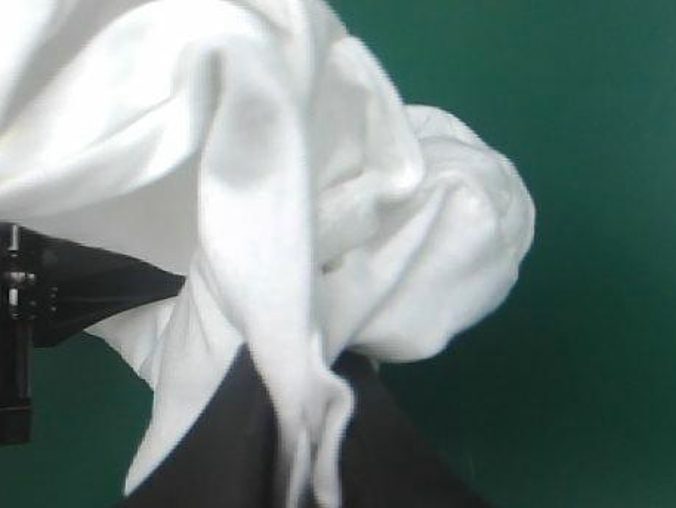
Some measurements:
Prompt: Depth of the point at [447, 42] from the viewer?
Response: 265 mm

Prompt: Can you measure the point at [511, 448] to the point at [650, 2]?
Response: 143 mm

Prompt: How far does the point at [536, 172] lie from the point of view of this shot?
Response: 241 mm

Prompt: Tell me the distance from the viewpoint to the point at [534, 403].
Response: 237 mm

Prompt: So how far away from us is the point at [650, 2] in this picture?
Response: 222 mm

Prompt: Say how far the point at [534, 403] is from the point at [447, 42].
Response: 128 mm

Prompt: Is it the case that the point at [237, 375] is closer to the camera than the point at [490, 108]? Write 1 for yes and 0 for no.
Response: 1

